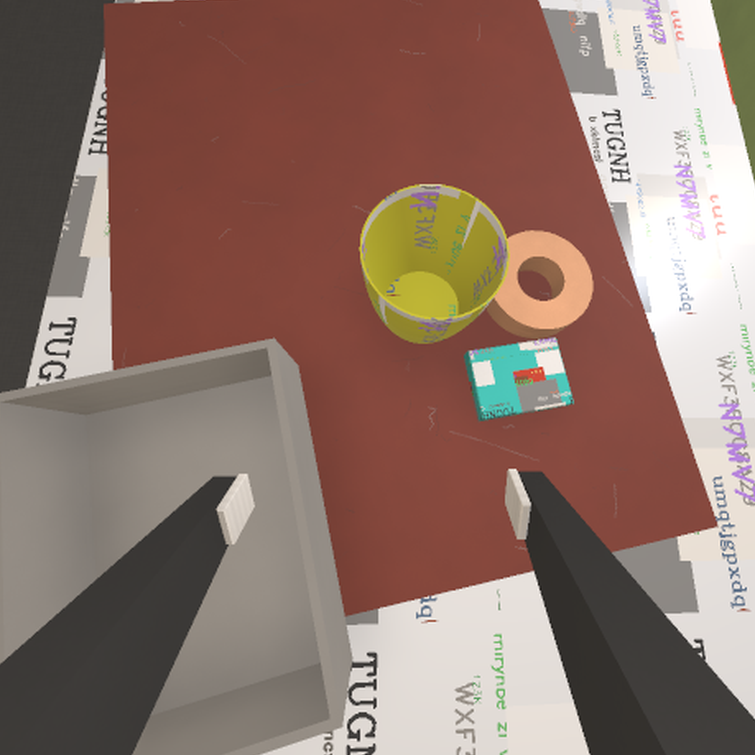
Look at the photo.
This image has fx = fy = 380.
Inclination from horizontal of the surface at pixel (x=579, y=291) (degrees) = 0
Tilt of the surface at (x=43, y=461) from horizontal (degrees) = 90
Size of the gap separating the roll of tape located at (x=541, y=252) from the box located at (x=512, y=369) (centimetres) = 0.4
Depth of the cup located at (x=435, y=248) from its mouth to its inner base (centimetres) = 7.0
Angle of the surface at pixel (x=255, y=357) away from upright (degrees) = 1
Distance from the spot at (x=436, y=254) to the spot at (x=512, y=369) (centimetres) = 8.9
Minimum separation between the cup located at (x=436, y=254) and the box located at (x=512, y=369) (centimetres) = 1.4
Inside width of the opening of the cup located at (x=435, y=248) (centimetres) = 7.2
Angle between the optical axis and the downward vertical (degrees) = 12
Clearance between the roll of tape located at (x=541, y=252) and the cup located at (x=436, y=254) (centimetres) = 1.2
